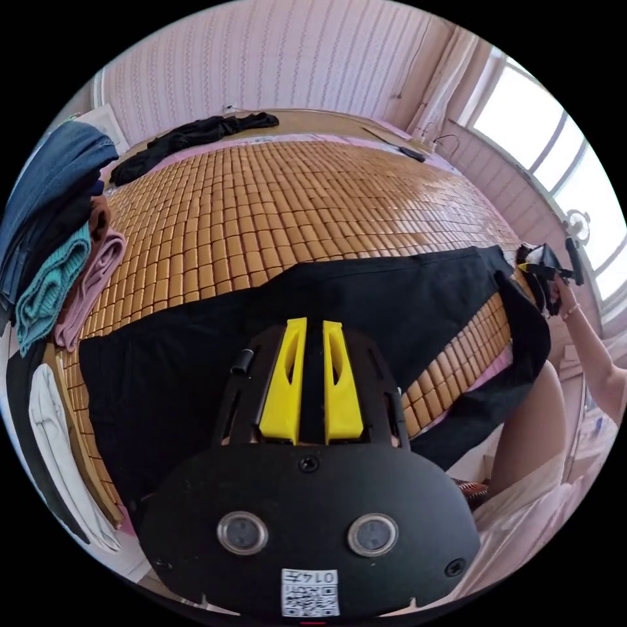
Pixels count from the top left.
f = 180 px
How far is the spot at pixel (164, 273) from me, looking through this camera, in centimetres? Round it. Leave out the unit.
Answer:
28
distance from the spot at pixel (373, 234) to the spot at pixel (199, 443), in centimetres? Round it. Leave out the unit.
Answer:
52
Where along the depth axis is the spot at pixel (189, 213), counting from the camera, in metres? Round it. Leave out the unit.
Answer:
0.34
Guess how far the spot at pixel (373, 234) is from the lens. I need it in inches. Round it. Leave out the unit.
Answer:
16
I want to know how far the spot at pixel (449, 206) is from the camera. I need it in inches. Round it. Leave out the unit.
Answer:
23
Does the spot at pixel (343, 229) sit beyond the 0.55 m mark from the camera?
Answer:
Nope
